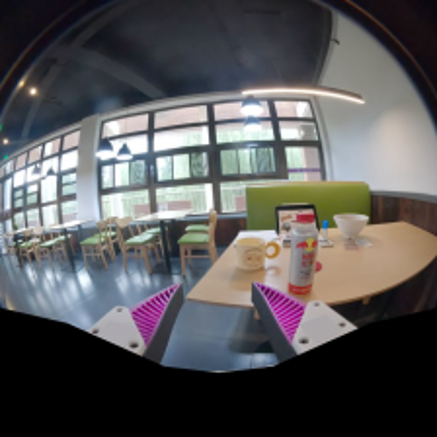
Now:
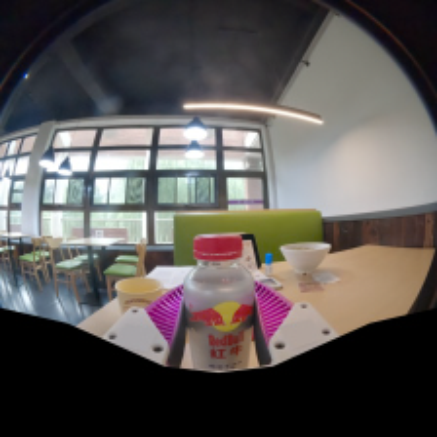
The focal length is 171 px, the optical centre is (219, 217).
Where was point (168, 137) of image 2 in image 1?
[223, 112]
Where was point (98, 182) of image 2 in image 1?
[160, 160]
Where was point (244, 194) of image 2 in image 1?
[302, 162]
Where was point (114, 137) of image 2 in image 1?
[168, 118]
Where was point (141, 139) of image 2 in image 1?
[196, 116]
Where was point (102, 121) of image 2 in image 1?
[152, 106]
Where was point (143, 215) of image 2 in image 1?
[208, 187]
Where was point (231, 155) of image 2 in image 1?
[286, 124]
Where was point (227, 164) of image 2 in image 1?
[283, 134]
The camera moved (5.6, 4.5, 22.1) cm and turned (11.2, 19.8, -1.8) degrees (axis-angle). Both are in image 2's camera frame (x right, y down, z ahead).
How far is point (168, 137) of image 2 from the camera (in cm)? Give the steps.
Same point in image 1: (223, 112)
Lens distortion: too large to triangulate
Depth ≈ 309.2 cm
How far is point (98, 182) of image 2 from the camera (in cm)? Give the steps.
Same point in image 1: (160, 160)
Lens distortion: too large to triangulate
Depth ≈ 256.6 cm
